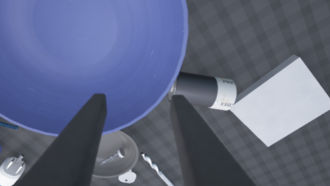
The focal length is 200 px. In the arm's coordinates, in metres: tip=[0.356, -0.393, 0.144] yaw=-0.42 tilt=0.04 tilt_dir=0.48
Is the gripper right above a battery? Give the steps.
Battery: pixel (204, 90)
Going straight down, the gripper lands at: (137, 47)
Error right in the picture ≈ 0.066 m
Error up in the picture ≈ -0.036 m
Picture right, in the arm's axes = (cos(yaw), sin(yaw)) = (cos(-0.42), sin(-0.42)) = (0.913, -0.408)
Picture up, in the arm's axes = (-sin(yaw), cos(yaw)) = (0.408, 0.913)
Move = error right × picture right + error up × picture up = 0.066 × (0.913, -0.408) + (-0.036) × (0.408, 0.913) = (0.046, -0.060) m
Target = tip + move = (0.356, -0.393) + (0.046, -0.060) = (0.402, -0.453) m
Length of the move = √(0.046² + (-0.060)²) = 0.076 m
Lined up (within 0.02 m)? 0.076 ≥ 0.02, so no
